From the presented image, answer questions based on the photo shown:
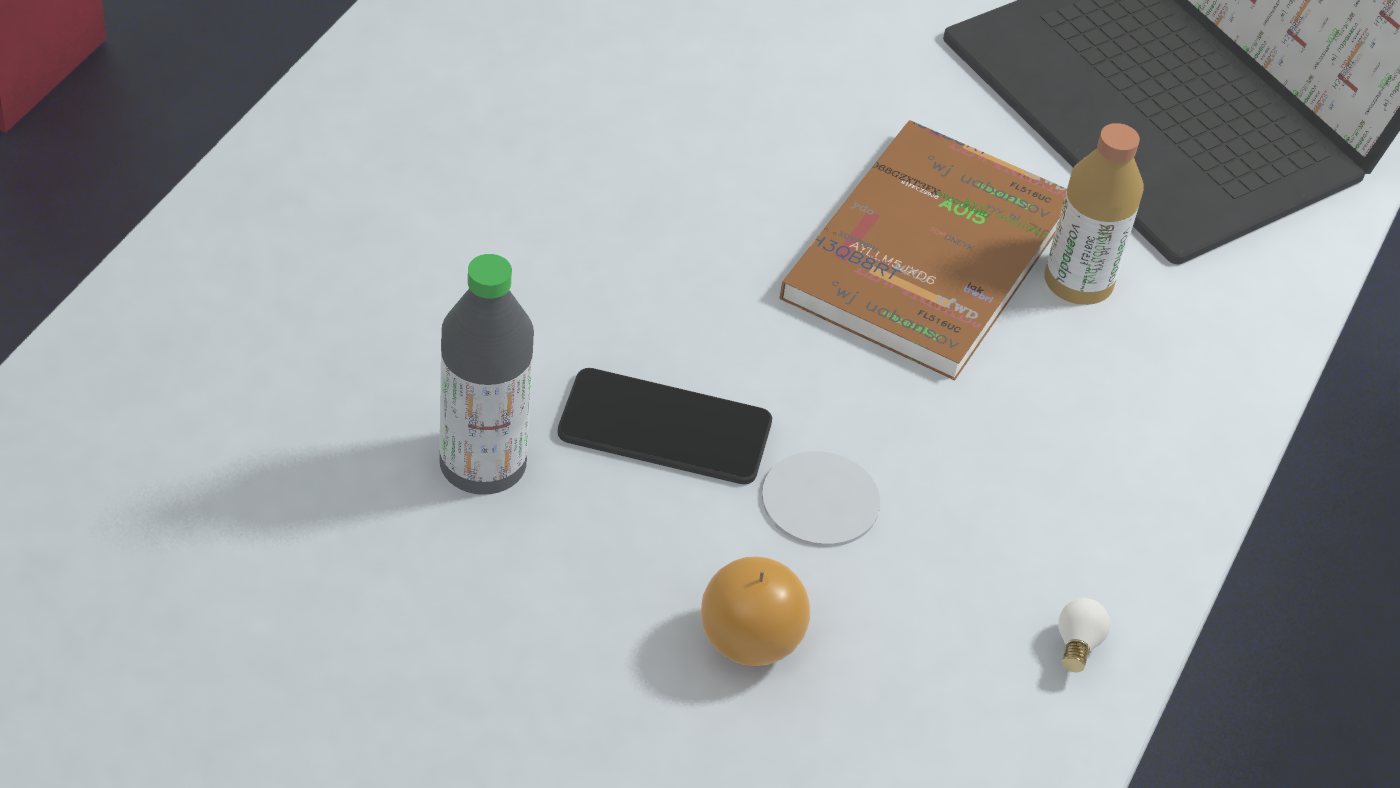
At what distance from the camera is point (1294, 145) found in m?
2.167

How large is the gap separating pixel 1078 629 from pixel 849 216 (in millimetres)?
436

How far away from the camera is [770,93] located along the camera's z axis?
2.172m

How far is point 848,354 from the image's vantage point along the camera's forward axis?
1978 millimetres

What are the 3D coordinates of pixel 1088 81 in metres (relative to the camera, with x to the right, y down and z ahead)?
(0.339, -0.272, 2.201)

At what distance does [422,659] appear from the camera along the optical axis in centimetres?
175.3

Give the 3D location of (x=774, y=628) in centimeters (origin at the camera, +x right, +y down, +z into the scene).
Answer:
(5.1, 16.0, 172.7)

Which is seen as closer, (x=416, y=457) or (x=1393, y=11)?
(x=416, y=457)

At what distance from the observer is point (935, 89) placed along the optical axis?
7.200 ft

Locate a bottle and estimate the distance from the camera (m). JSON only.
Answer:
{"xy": [485, 382], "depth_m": 1.761}

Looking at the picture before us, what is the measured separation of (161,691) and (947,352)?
2.142 feet

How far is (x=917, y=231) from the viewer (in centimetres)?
204.7

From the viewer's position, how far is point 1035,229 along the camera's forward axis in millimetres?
2060

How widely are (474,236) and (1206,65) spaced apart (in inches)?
26.72

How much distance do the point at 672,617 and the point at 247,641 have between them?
29.8 cm

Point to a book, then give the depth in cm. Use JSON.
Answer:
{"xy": [927, 249], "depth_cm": 203.4}

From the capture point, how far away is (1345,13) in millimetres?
2156

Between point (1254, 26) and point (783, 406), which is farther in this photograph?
point (1254, 26)

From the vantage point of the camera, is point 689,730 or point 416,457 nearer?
point 689,730
